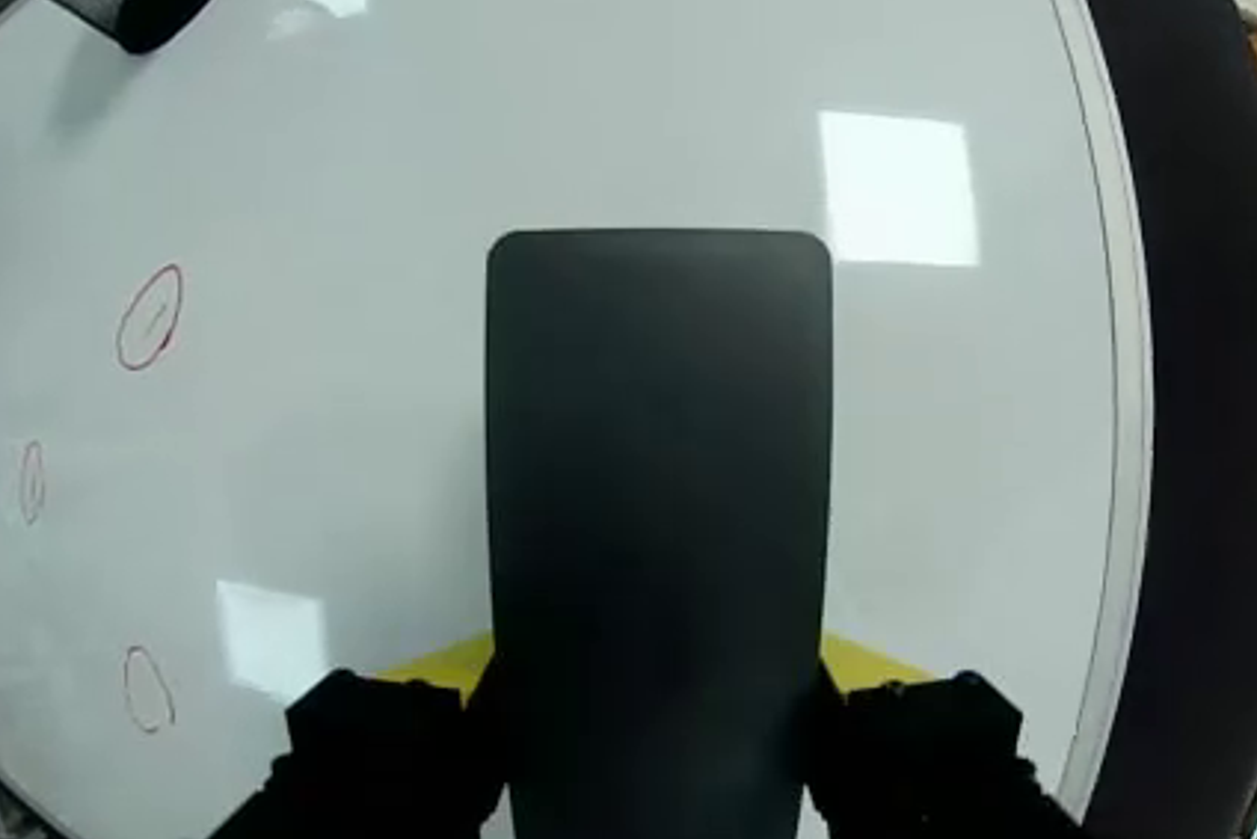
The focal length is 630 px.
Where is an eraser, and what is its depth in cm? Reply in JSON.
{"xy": [653, 520], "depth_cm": 8.7}
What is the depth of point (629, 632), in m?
0.088
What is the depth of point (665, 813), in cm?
8.9
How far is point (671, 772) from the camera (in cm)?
8.9
